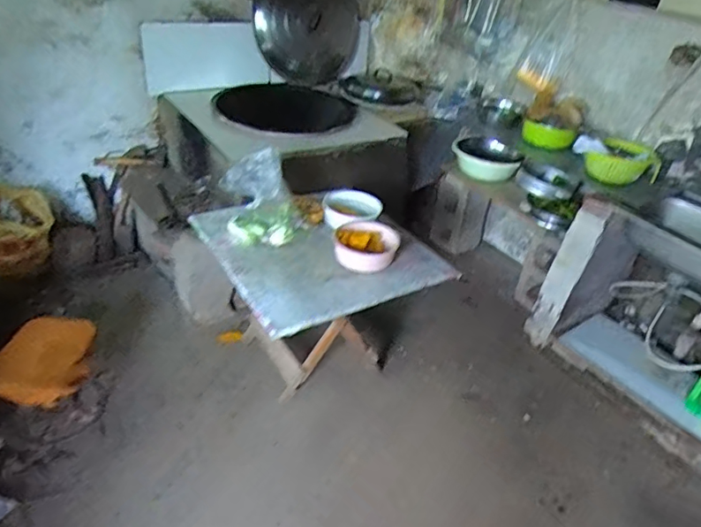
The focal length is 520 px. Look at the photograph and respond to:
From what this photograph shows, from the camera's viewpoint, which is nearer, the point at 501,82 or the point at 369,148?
the point at 369,148

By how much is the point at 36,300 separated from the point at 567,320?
2154 mm

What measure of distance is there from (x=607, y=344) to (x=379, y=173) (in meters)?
1.130

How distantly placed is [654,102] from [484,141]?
2.180 feet

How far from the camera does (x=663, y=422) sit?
1.793m

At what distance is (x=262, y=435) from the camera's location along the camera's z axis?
5.617ft

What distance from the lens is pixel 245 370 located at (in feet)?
6.255

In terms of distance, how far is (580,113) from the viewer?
212.4cm

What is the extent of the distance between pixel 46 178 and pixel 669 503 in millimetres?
2539

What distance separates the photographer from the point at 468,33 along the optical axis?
2.406 m

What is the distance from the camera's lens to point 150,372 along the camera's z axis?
1.823 meters

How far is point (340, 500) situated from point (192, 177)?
131.6 cm

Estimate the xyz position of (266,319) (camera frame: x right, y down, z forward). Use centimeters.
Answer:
(-22.0, 14.6, 135.4)

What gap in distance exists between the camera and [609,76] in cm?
202.3

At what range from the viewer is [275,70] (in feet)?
7.673

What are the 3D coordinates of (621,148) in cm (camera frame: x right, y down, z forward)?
(95.7, -40.6, 182.7)

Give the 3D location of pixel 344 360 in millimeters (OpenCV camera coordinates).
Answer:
(-20, 338, 1813)

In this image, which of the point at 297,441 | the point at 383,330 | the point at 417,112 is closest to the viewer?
the point at 297,441

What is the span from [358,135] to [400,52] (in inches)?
33.19

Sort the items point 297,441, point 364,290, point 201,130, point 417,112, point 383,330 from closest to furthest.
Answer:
point 364,290
point 297,441
point 201,130
point 383,330
point 417,112

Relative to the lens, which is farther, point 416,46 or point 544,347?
point 416,46

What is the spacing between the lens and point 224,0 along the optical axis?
208.4 centimetres

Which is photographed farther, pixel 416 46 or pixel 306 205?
pixel 416 46
